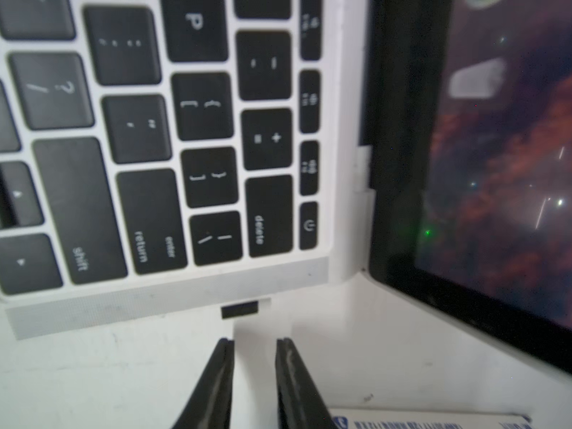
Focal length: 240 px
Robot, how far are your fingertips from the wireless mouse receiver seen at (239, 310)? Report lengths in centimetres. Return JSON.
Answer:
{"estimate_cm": 1.8}
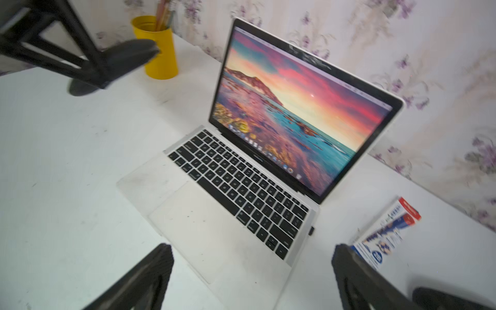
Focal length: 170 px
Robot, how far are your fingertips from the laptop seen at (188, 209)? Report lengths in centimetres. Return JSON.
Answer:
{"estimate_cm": 22.4}
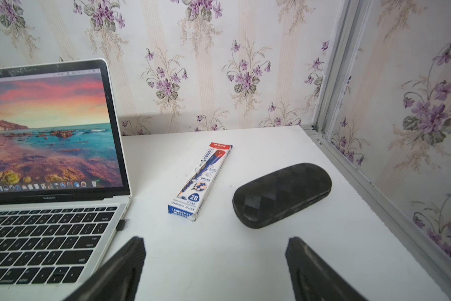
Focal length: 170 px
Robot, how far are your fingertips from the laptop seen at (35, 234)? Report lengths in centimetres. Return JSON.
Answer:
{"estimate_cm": 30.3}
